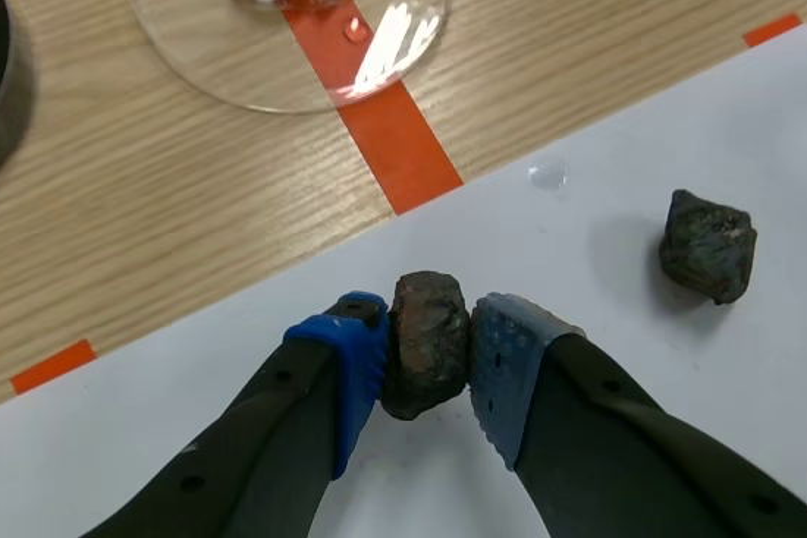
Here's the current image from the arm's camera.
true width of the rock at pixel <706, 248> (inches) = 0.8
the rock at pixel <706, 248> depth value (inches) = 5.2
